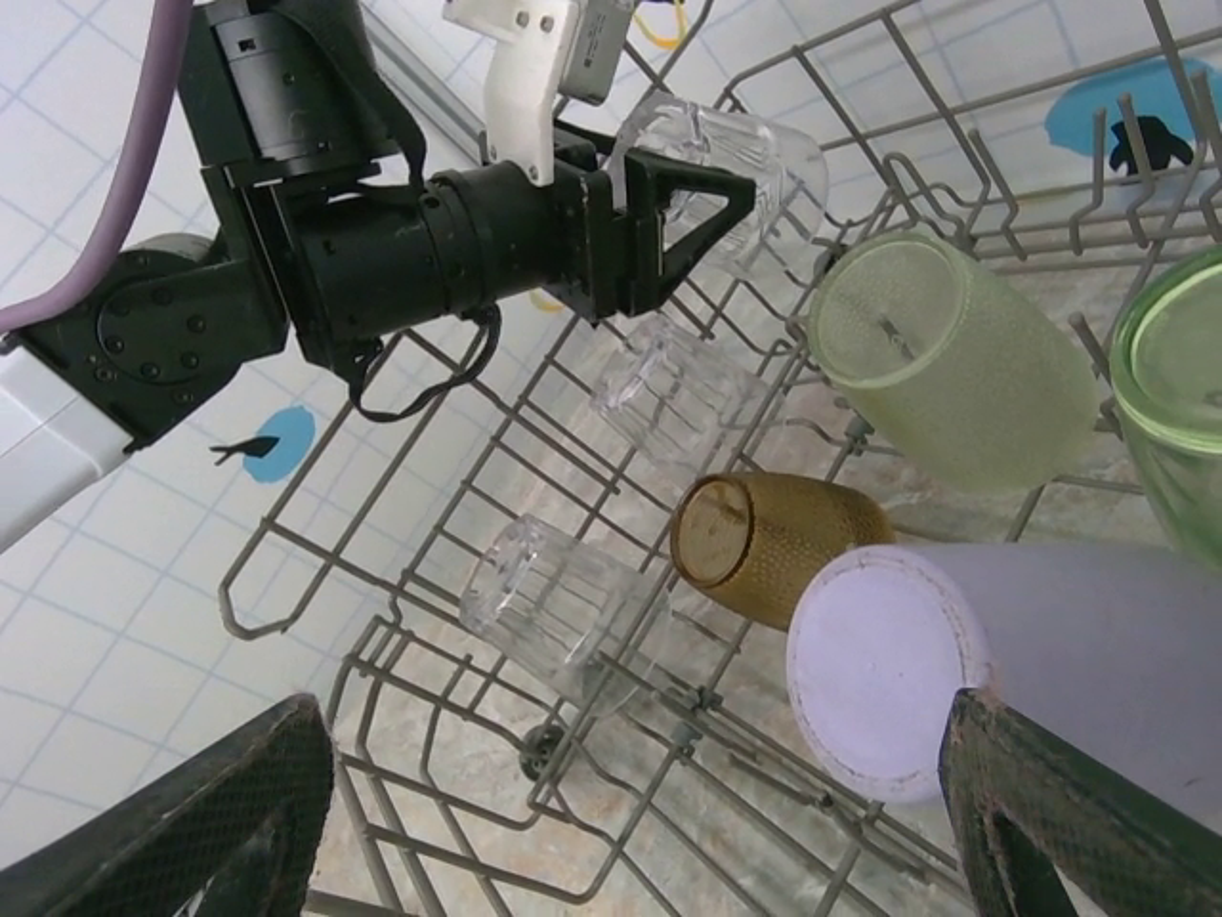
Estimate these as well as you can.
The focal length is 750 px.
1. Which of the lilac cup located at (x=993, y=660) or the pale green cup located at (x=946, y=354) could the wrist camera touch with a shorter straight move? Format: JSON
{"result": "the lilac cup"}
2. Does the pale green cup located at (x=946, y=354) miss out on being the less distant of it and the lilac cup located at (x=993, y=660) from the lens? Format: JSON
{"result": "yes"}
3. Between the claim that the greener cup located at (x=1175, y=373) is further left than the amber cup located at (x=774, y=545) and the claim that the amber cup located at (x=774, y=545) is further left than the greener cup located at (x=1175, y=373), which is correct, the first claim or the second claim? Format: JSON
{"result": "the second claim"}
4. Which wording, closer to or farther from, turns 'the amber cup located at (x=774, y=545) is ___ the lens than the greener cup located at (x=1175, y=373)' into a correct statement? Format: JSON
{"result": "farther from"}
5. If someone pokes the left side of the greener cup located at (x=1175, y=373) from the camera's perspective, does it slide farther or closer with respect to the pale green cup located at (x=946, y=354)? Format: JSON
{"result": "farther"}
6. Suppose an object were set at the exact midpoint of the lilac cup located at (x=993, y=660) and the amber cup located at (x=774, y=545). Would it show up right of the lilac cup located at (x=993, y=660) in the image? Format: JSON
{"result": "no"}
